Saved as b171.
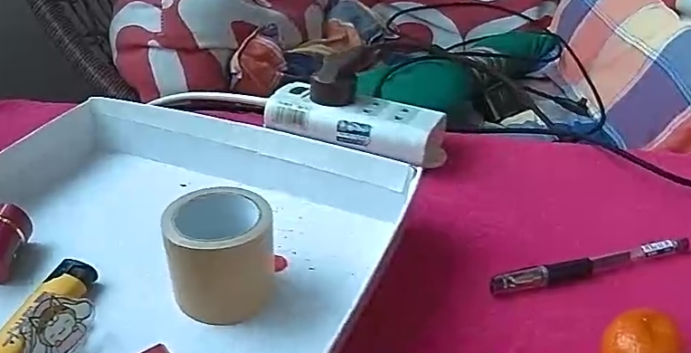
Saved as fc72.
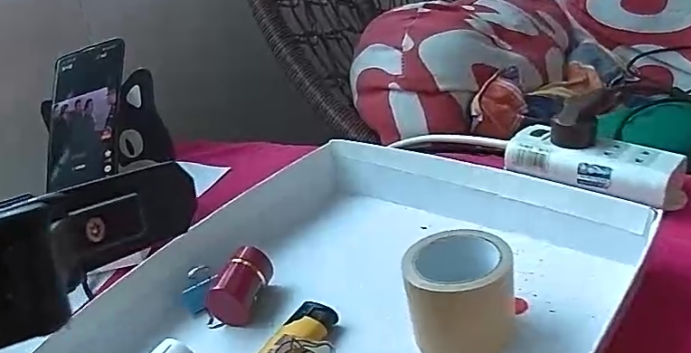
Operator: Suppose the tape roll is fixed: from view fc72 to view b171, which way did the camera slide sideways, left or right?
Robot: right
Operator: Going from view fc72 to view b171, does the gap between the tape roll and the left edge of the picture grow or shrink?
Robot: shrink
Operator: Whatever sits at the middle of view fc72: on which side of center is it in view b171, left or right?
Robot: left
